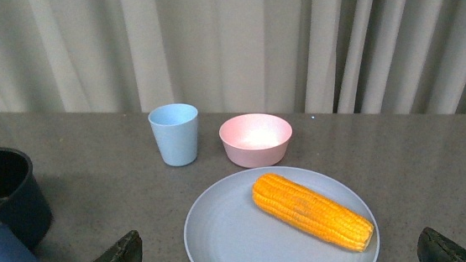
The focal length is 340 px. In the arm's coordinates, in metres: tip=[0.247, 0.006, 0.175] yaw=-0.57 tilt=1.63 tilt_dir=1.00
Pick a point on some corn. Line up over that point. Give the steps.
Corn: at (287, 201)
Going straight down, the gripper lands: below the image
Error right in the image ≈ 0.031 m
Error up in the image ≈ 0.261 m
Image right, in the arm's axes = (cos(yaw), sin(yaw)) = (cos(-0.57), sin(-0.57)) = (0.842, -0.540)
Image up, in the arm's axes = (-sin(yaw), cos(yaw)) = (0.540, 0.842)
Move = error right × image right + error up × image up = 0.031 × (0.842, -0.540) + 0.261 × (0.540, 0.842) = (0.167, 0.203) m
Goal = tip + move = (0.247, 0.006) + (0.167, 0.203) = (0.414, 0.209) m
Length of the move = √(0.167² + 0.203²) = 0.263 m
Lined up to begin with (within 0.02 m)? 0.263 ≥ 0.02, so no
